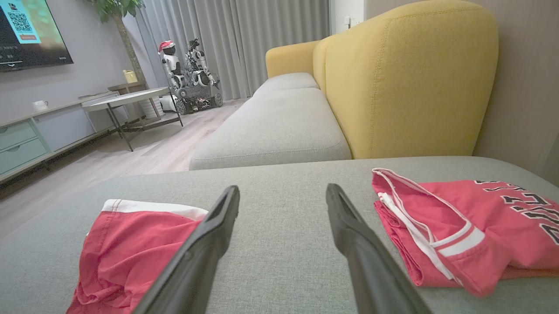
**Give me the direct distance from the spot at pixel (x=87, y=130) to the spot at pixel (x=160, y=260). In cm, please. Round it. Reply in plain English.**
roughly 270cm

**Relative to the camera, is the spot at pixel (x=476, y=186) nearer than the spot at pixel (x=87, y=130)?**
Yes.

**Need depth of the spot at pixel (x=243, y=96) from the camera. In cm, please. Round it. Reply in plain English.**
Close to 379cm.

